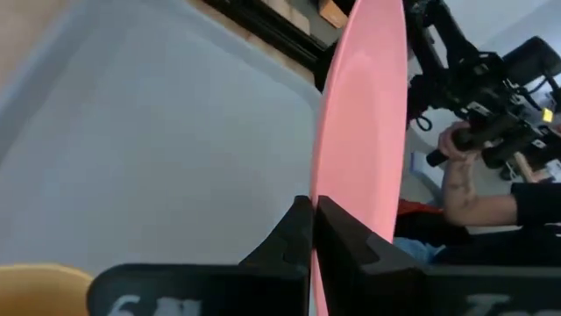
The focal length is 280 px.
When you look at this picture and think about how far things are from the camera, which would you say is nearer, pixel <140, 68> or pixel <127, 172>?
pixel <127, 172>
Looking at this photo, what's the depth of pixel <128, 20>?
roughly 299mm
Estimate how far from the lens pixel <58, 262> is.
roughly 183mm
Compare the depth of pixel <399, 238> and pixel <329, 206>. Which is farther?
pixel <399, 238>
So how far is pixel <329, 206> from pixel <128, 20>?
roughly 318mm
Length of the straight line joining pixel <528, 82> and pixel <399, 238>?
roughly 496mm
